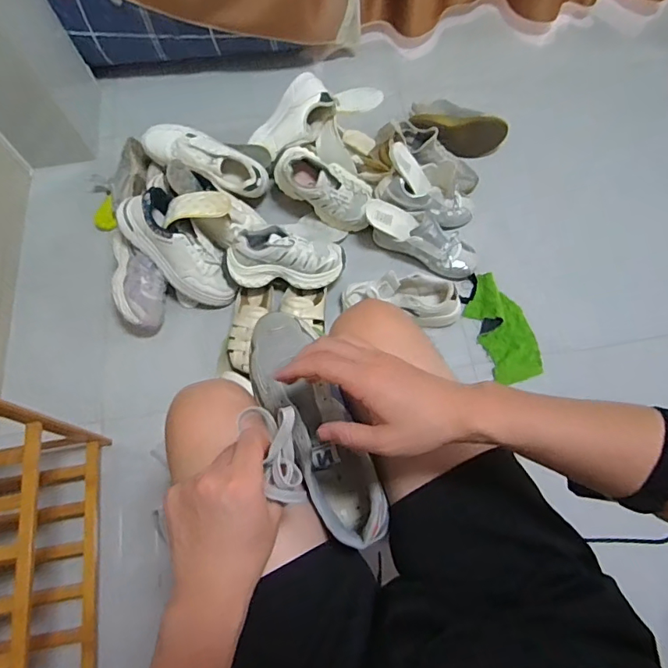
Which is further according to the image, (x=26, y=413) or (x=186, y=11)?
(x=186, y=11)

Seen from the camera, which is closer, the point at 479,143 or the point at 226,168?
the point at 226,168

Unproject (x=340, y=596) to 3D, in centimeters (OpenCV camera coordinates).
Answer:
(0.7, 25.8, 47.5)

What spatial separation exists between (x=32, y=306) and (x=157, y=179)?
1.379ft

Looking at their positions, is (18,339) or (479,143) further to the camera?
(479,143)

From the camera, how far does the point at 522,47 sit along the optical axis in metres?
1.557

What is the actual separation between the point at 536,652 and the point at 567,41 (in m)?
1.761

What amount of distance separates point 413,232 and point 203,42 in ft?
2.709

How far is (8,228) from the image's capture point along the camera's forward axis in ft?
3.847

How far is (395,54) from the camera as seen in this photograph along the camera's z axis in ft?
4.809

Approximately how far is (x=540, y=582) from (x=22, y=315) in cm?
116.6

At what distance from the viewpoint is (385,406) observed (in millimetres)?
387

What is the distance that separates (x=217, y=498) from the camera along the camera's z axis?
14.00 inches

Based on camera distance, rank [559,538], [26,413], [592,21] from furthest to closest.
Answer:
[592,21]
[26,413]
[559,538]

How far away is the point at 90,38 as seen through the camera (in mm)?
1309

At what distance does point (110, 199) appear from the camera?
3.985ft

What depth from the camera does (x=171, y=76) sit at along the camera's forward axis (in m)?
1.492

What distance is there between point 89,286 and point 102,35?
2.332ft

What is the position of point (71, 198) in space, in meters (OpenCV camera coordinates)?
(-0.693, -0.357, 1.274)

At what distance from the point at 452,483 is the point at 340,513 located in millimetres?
143

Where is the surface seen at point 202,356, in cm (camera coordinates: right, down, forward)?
(-31.6, 5.3, 116.0)

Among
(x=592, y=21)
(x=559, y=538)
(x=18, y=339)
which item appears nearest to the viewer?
(x=559, y=538)

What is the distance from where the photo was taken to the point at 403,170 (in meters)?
1.072
